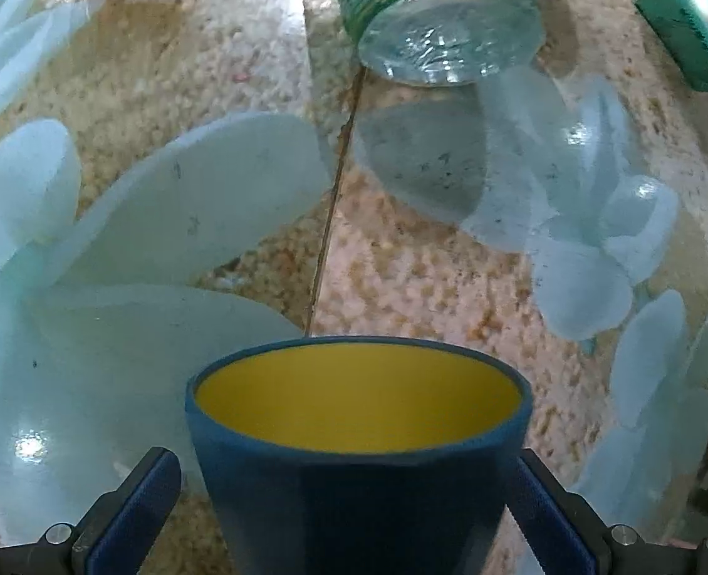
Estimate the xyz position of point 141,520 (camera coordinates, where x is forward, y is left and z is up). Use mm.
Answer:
(73, 55, -57)

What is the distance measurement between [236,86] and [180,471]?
5.28 inches

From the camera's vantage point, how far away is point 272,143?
120 mm

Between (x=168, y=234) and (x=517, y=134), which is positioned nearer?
(x=168, y=234)

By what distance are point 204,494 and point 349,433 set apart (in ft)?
0.19

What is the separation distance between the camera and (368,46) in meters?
0.10

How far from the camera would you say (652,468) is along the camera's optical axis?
171mm

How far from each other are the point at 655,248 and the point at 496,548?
18.1cm

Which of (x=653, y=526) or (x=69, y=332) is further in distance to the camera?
(x=653, y=526)

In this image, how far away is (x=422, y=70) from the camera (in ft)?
0.38

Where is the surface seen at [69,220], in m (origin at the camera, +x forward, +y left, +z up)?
(0.103, 0.095, 0.026)

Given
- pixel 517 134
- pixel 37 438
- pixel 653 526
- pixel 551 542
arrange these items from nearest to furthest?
pixel 551 542, pixel 37 438, pixel 517 134, pixel 653 526

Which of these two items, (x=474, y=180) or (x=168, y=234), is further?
(x=474, y=180)

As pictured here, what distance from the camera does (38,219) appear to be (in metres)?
0.10

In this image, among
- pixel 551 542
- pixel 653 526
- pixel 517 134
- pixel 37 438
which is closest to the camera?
pixel 551 542

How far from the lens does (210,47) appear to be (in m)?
0.12

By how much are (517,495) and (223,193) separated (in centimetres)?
12.9

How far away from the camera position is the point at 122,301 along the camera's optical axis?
0.11 m

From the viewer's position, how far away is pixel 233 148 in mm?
117

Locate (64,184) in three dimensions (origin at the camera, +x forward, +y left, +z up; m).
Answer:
(0.102, 0.099, 0.040)

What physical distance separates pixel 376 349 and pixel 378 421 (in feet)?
0.07

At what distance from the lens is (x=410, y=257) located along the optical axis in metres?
0.13

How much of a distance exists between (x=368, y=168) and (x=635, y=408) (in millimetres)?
186
